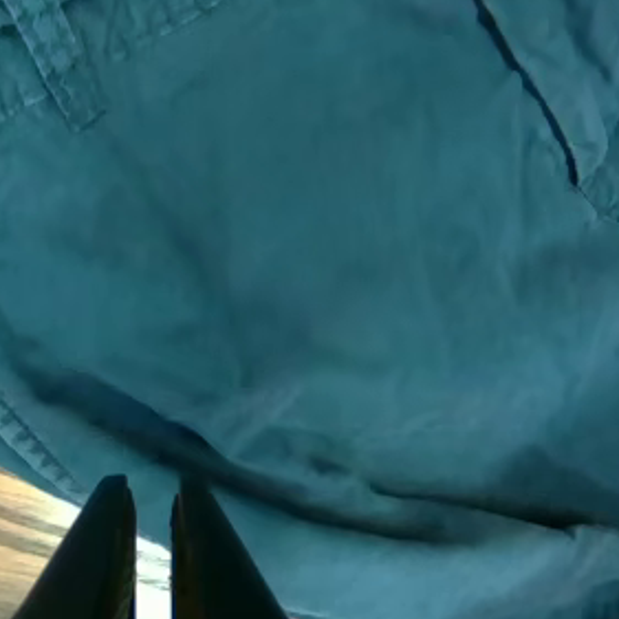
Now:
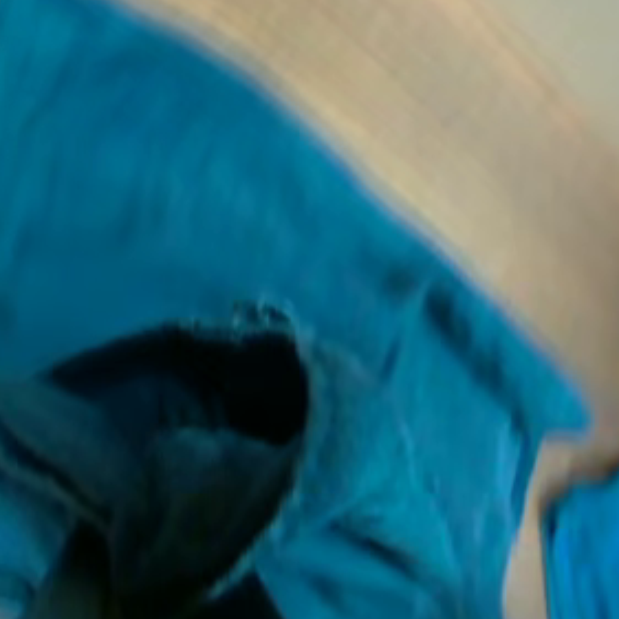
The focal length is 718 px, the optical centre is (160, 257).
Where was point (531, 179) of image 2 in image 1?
out of view
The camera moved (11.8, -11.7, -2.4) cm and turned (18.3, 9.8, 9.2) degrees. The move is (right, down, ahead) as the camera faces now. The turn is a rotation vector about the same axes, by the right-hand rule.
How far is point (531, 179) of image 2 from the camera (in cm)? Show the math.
In image 1: out of view, so can't triangulate
Depth by eye ≈ 51.1 cm
